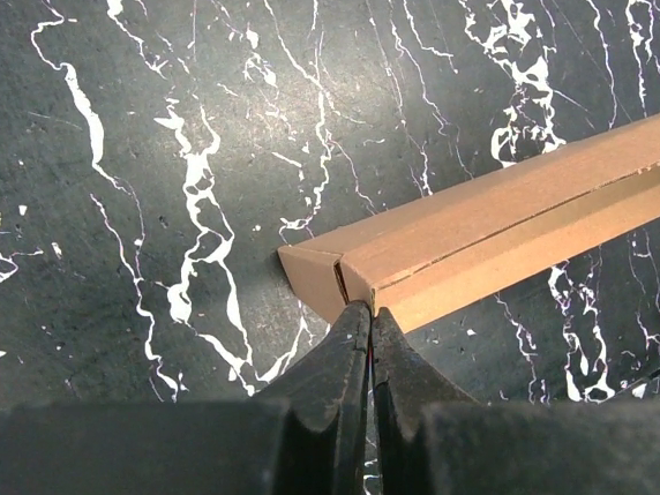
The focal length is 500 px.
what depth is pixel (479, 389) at 32.5 centimeters
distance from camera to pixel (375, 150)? 29.4 centimeters
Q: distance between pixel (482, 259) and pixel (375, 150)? 15.0 centimeters
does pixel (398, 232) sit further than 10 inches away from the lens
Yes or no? no
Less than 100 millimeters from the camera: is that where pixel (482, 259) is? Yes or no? no
